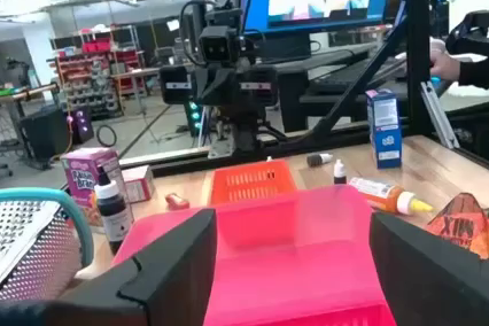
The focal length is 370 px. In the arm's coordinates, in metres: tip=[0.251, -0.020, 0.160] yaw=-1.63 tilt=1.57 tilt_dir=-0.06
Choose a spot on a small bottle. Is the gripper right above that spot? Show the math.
Small bottle: pixel (113, 207)
Spot straight below the gripper: below the image
Gap right in the image ≈ -0.222 m
Gap up in the image ≈ 0.324 m
Image right, in the arm's axes = (cos(yaw), sin(yaw)) = (cos(-1.63), sin(-1.63)) = (-0.059, -0.998)
Image up, in the arm's axes = (-sin(yaw), cos(yaw)) = (0.998, -0.059)
Move = gap right × image right + gap up × image up = -0.222 × (-0.059, -0.998) + 0.324 × (0.998, -0.059) = (0.336, 0.202) m
Goal = tip + move = (0.251, -0.020) + (0.336, 0.202) = (0.587, 0.182) m
Distance to move = √(0.336² + 0.202²) = 0.392 m
Lined up (within 0.02 m)? 0.392 ≥ 0.02, so no
